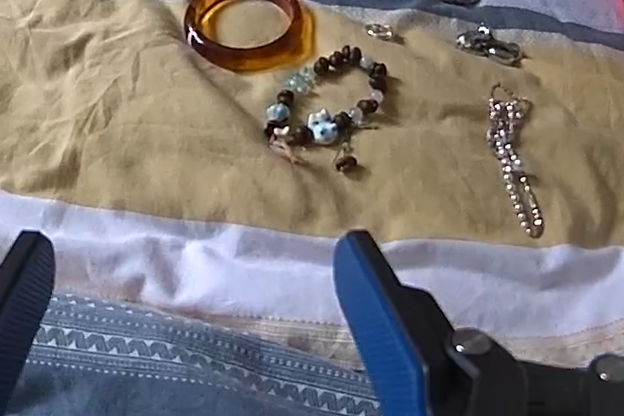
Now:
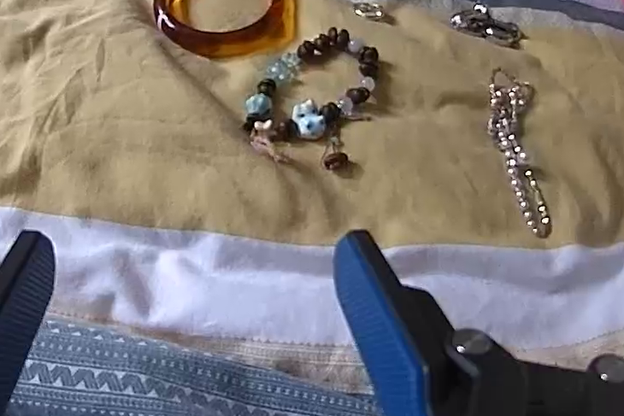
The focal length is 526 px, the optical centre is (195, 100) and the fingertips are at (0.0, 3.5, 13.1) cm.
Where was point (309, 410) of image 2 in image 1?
[316, 382]
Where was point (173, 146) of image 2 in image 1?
[201, 148]
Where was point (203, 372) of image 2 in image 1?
[222, 343]
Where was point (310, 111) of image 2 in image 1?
[324, 119]
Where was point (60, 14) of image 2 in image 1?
[98, 28]
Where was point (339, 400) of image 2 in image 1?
[344, 374]
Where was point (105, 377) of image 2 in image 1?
[135, 344]
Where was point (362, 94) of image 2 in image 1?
[371, 105]
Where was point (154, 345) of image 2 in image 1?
[179, 320]
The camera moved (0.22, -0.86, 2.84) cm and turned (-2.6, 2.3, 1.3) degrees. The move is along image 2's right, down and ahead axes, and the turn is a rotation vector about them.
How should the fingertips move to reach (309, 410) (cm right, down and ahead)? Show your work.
Match in image 1: (316, 382)
Lens distortion: too large to triangulate
Depth by eye ≈ 16.2 cm
Right of the camera ≈ 4.1 cm
Down from the camera ≈ 11.1 cm
Offset = (right, down, depth) − fingertips = (4.1, 11.1, 16.2) − (0.0, 3.5, 13.1) = (4.1, 7.6, 3.1) cm
Between the fingers? no
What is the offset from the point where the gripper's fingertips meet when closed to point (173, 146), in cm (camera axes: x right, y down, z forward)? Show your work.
Match in image 1: (201, 148)
Lens distortion: small
Without the rotation = (201, 148) rotated by (2.6, -2.3, -1.3) degrees = (181, 124)
Parallax in y = 124 − 146 = -22 px
Pixels from centre = 124 − 100 = 24 px
Depth = (focal length × move down − pixels from centre × move ahead) ÷ parallax = (526 × (-0.86) − 24 × 2.84) ÷ (-22) = (-452.36 − 68.16) ÷ (-22) = -520.52 ÷ (-22) = 23.7 cm
Right of the camera = (x − centre x) × depth ÷ focal length = (173 − 195) × 23.7 ÷ 526 = -1.0 cm
Down from the camera = (y − centre y) × depth ÷ focal length = (146 − 100) × 23.7 ÷ 526 = 2.1 cm
Offset = (right, down, depth) − fingertips = (-1.0, 2.1, 23.7) − (0.0, 3.5, 13.1) = (-1.0, -1.4, 10.6) cm
Between the fingers? no
